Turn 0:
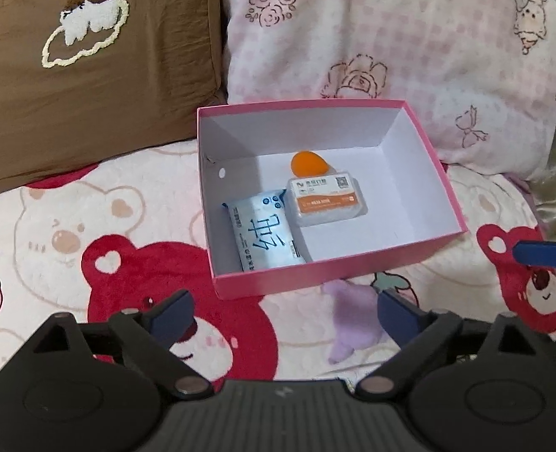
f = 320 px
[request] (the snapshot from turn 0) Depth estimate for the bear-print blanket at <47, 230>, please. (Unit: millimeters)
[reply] Its depth is about 366 millimetres.
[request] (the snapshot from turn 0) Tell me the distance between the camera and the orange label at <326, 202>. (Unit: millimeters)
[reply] Estimated at 397 millimetres.
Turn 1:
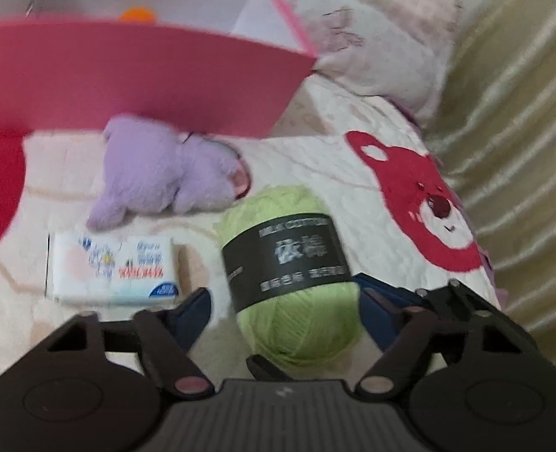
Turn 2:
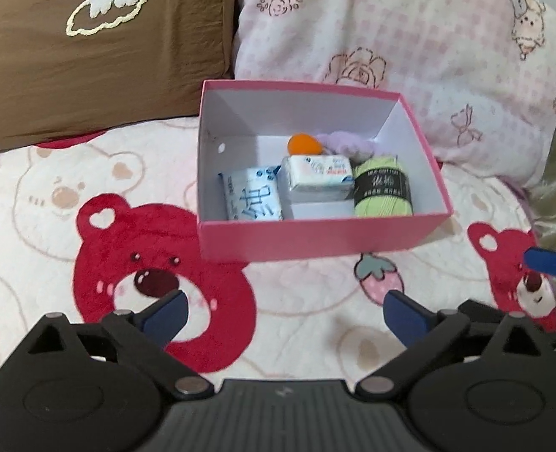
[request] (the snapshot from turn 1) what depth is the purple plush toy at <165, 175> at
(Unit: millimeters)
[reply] Depth: 205 millimetres.
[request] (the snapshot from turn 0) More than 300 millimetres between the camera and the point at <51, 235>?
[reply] yes
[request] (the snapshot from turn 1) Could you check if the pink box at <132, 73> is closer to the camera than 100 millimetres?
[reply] no
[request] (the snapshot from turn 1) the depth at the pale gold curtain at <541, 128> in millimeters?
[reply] It's about 502 millimetres away.
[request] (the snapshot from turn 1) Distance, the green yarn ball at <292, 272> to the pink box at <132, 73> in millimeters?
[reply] My estimate is 179 millimetres.
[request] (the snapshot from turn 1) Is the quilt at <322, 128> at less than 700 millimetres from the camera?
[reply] yes
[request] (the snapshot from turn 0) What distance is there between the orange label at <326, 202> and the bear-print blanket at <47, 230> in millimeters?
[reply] Best guess: 397 millimetres.
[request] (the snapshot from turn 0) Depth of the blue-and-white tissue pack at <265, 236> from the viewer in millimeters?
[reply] It's roughly 379 millimetres from the lens.
